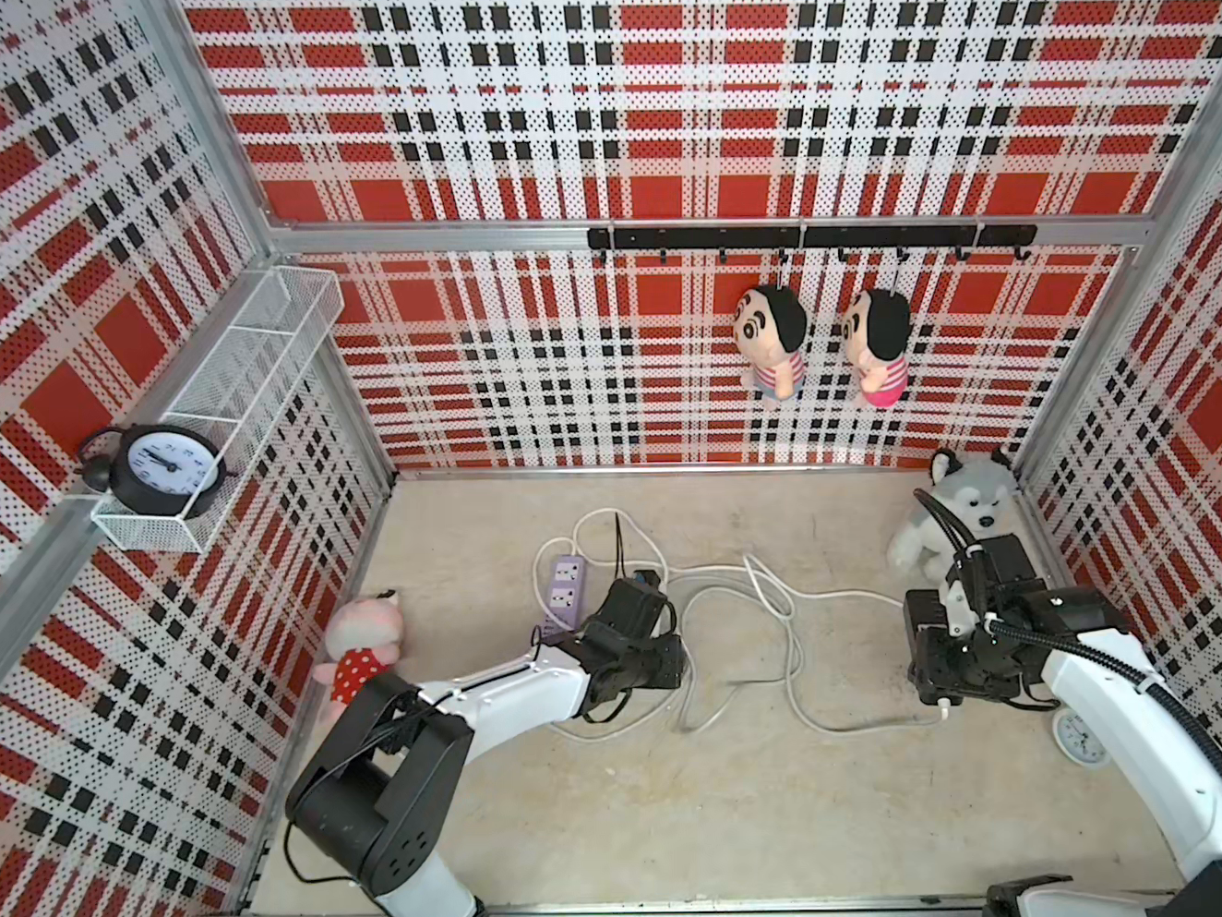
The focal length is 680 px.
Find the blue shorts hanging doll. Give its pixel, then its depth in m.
(771, 321), 0.925 m
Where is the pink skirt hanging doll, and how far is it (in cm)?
(877, 327), 94.9 cm
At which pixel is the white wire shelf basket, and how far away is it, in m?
(290, 316), 0.912 m
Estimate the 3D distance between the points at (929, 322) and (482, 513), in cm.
79.7
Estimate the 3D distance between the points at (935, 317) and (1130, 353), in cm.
28.3
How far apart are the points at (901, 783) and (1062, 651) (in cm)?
41.6
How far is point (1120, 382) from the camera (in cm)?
101.9
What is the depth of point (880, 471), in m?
1.291
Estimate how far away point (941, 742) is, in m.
0.906
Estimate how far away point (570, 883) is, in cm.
80.2
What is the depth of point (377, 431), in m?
1.199
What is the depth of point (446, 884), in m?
0.591
